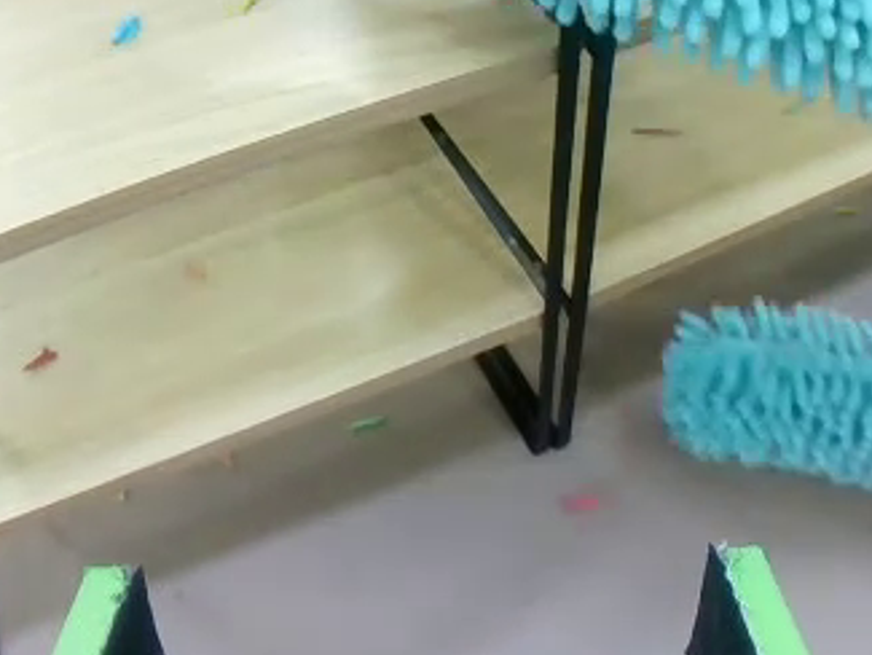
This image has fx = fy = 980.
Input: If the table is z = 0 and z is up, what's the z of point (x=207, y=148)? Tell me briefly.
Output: Its height is 339mm.
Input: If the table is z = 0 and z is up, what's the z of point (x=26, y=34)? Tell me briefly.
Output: Its height is 337mm.
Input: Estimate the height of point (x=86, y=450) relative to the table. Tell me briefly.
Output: Its height is 155mm.
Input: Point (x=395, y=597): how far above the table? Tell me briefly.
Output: Its height is 0mm.
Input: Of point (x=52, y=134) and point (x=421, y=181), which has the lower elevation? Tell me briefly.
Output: Point (x=421, y=181) is lower.
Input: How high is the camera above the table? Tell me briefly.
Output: The camera is at 592mm.
